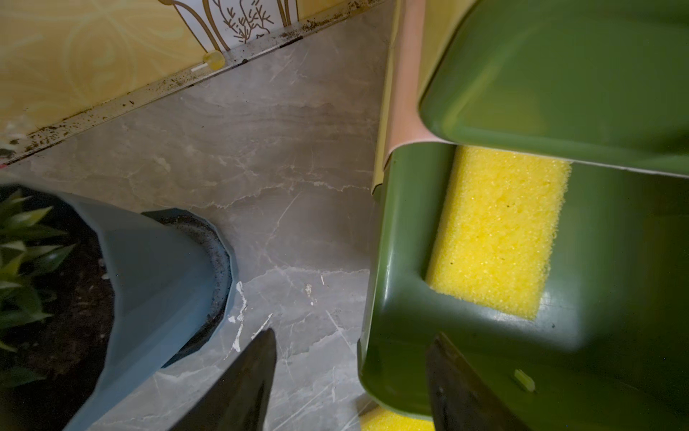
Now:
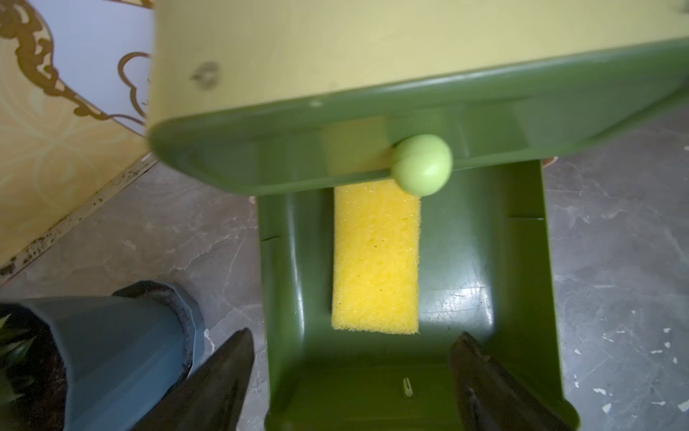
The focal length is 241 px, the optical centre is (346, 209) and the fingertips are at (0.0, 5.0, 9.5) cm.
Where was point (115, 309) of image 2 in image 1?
[155, 232]
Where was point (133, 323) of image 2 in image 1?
[174, 256]
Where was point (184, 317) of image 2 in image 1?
[217, 262]
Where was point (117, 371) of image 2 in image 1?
[159, 310]
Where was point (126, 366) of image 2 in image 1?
[167, 306]
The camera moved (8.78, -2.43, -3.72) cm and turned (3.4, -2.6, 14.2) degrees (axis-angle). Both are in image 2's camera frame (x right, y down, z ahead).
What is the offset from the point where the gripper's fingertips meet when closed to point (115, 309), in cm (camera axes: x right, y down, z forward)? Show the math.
In image 1: (155, 232)
Lens distortion: small
Corrected for the turn = (155, 232) rotated by (-3.4, 2.6, -14.2) degrees = (183, 289)
Shift in x = 183 - 115 = 68 px
Pixels from centre = 183 - 346 = -163 px
Depth = (focal length · move right - pixels from centre · move ahead) / shift = (241 · 8.78 - (-163) · (-3.72)) / 68 = (2115.98 - 606.36) / 68 = 1509.62 / 68 = 22.2 cm
Right of the camera ≈ -21.4 cm
Down from the camera ≈ 8.7 cm
Offset = (right, down, depth) - fingertips = (-21.4, 8.7, 22.2) - (0.0, 5.0, 9.5) = (-21.4, 3.7, 12.7) cm
Between the fingers? no
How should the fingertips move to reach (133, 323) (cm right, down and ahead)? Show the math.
In image 1: (174, 256)
Lens distortion: small
Corrected for the turn = (174, 256) rotated by (-3.4, 2.6, -14.2) degrees = (205, 309)
Shift in x = 205 - 133 = 72 px
Pixels from centre = 205 - 346 = -141 px
Depth = (focal length · move right - pixels from centre · move ahead) / shift = (241 · 8.78 - (-141) · (-3.72)) / 72 = (2115.98 - 524.52) / 72 = 1591.46 / 72 = 22.1 cm
Right of the camera ≈ -19.6 cm
Down from the camera ≈ 9.9 cm
Offset = (right, down, depth) - fingertips = (-19.6, 9.9, 22.1) - (0.0, 5.0, 9.5) = (-19.6, 4.9, 12.6) cm
Between the fingers? no
